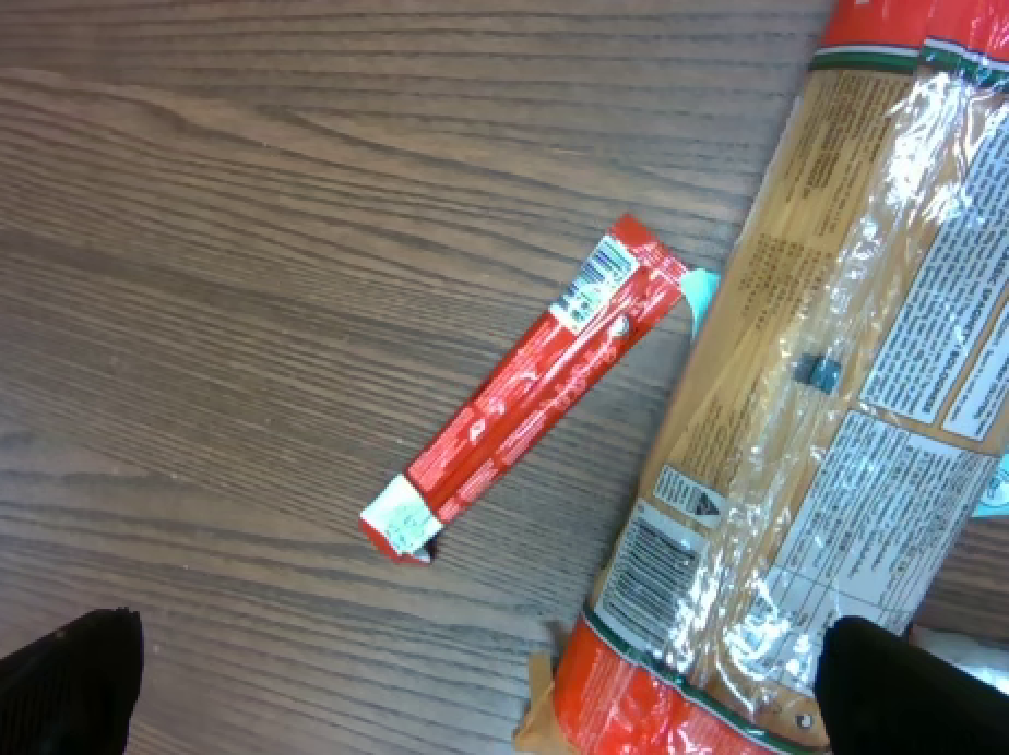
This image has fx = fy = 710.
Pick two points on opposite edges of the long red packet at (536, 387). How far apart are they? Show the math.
True span ≈ 15.4 cm
Edges: (389, 556), (661, 245)
Span in the image = √((661 − 389)² + (556 − 245)²) = 413 px
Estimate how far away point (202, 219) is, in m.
0.30
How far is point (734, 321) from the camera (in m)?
0.20
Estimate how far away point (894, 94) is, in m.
0.17
